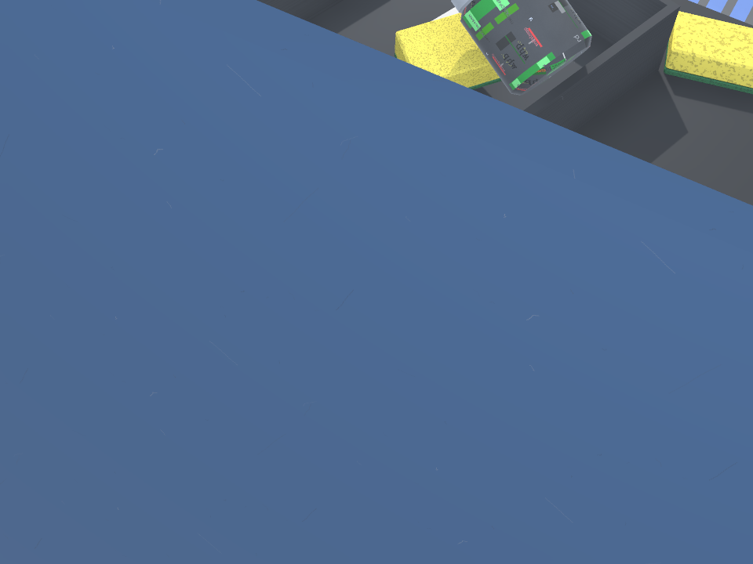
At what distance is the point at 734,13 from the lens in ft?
8.814

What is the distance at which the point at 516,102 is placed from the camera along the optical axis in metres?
1.359

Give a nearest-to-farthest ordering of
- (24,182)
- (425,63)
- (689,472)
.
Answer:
(689,472) < (24,182) < (425,63)

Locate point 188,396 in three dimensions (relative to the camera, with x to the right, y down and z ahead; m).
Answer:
(-0.081, 0.050, 0.667)

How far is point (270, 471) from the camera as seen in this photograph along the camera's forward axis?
67.8 centimetres

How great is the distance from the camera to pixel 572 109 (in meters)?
1.306

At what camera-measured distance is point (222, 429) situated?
67.3 centimetres

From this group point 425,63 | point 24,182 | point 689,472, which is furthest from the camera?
point 425,63

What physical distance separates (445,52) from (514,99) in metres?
0.085

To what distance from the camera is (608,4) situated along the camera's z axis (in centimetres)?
140.4

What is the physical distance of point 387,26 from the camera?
1405 mm

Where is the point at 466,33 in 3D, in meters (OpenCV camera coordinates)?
(0.077, -0.213, 1.320)

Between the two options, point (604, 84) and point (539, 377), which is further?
point (604, 84)

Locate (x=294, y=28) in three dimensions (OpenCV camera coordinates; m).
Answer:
(-0.027, -0.084, 0.514)

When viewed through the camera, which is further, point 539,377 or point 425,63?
point 425,63

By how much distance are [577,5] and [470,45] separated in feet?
0.542

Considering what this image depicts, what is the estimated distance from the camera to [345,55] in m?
0.508

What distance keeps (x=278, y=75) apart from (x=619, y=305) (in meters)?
0.136

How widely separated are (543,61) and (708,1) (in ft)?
5.118

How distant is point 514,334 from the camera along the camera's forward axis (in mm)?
545

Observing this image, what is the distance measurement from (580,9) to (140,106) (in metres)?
0.939

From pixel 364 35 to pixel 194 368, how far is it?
78.9cm

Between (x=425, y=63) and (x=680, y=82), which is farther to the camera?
(x=680, y=82)
